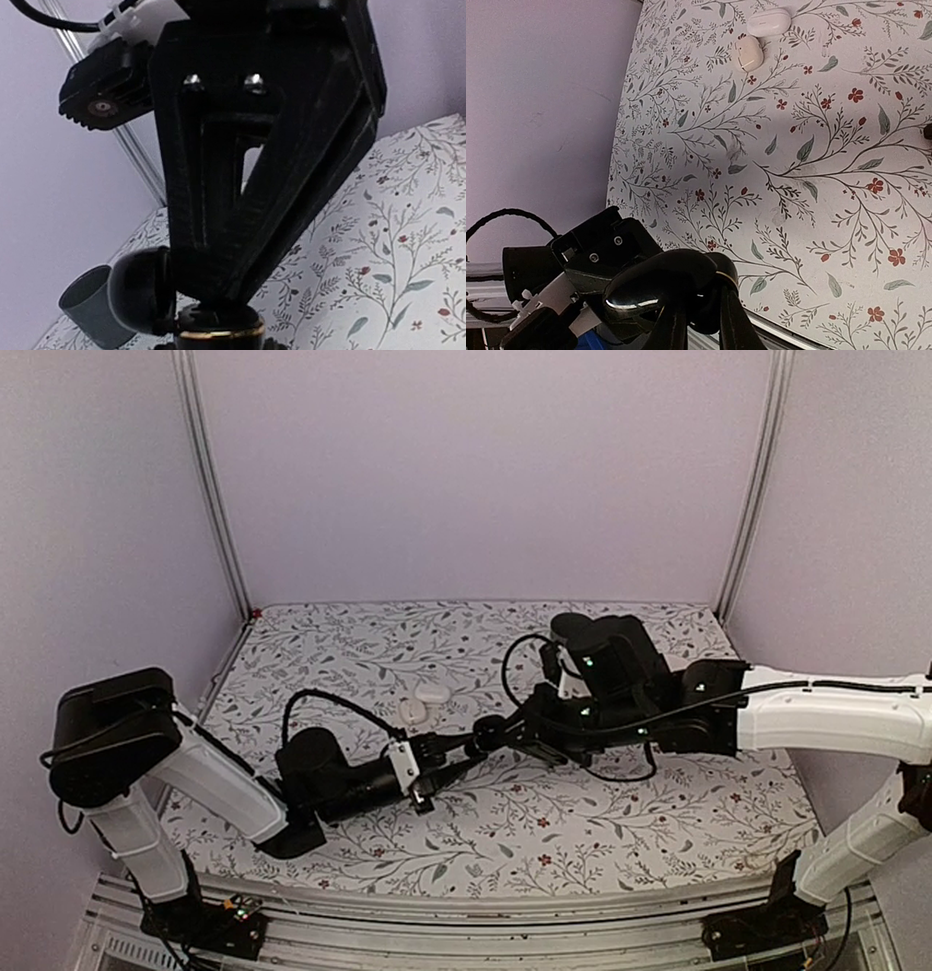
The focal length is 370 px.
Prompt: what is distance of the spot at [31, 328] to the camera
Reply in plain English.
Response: Approximately 56.6cm.

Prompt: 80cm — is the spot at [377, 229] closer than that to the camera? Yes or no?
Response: yes

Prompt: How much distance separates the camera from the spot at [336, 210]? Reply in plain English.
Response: I'd estimate 49.6cm.

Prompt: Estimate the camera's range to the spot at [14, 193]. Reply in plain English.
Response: 61.9cm, roughly.

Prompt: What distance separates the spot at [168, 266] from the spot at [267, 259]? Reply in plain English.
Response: approx 2.9cm

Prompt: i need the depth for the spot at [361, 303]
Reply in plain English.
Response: Around 32.6cm.

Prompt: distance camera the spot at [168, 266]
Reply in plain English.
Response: That's 10.0cm.

